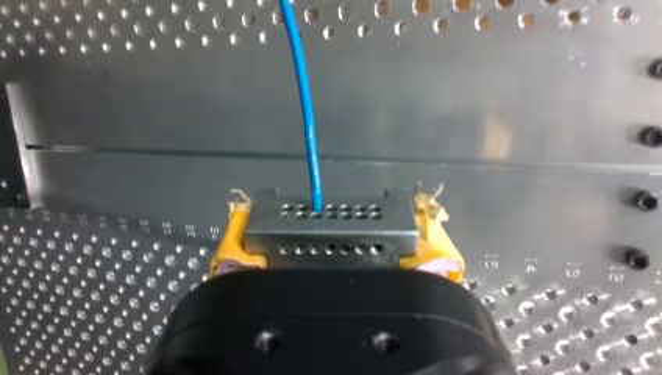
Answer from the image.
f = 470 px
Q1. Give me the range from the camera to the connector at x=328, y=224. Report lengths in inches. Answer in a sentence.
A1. From the lens, the connector at x=328, y=224 is about 5 inches away.

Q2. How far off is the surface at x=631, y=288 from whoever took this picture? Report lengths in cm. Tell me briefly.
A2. The depth of the surface at x=631, y=288 is 24 centimeters.

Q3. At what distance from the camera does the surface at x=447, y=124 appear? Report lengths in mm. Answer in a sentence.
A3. The range from the camera to the surface at x=447, y=124 is 248 millimeters.

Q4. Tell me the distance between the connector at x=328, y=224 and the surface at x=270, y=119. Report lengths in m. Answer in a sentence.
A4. The segment joining the connector at x=328, y=224 and the surface at x=270, y=119 has a length of 0.18 meters.

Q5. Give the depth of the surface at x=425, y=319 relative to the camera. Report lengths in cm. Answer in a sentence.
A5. The surface at x=425, y=319 has a depth from the camera of 8 centimeters.

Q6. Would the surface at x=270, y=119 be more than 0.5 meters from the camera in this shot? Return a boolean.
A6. False

